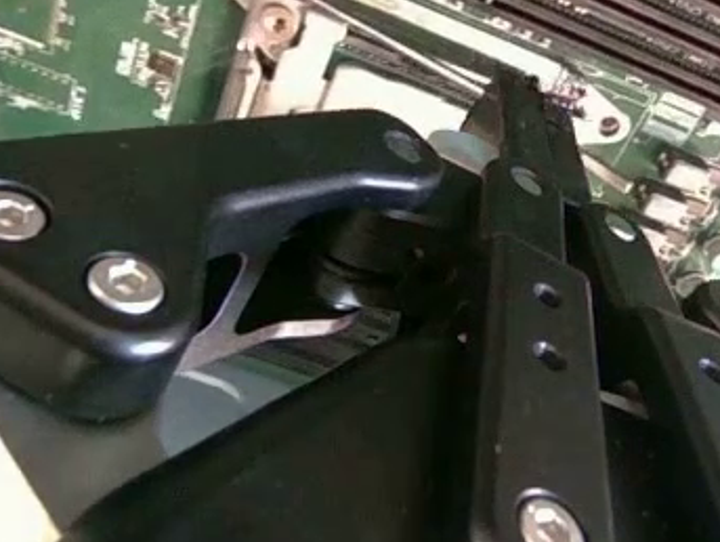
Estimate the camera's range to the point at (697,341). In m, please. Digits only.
0.094
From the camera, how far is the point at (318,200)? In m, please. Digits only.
0.099
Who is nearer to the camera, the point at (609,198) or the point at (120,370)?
point at (120,370)
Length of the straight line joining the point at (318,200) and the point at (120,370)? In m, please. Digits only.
0.035
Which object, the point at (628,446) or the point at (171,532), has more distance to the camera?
point at (628,446)
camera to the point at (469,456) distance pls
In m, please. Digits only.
0.070
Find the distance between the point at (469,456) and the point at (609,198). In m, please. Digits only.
0.151
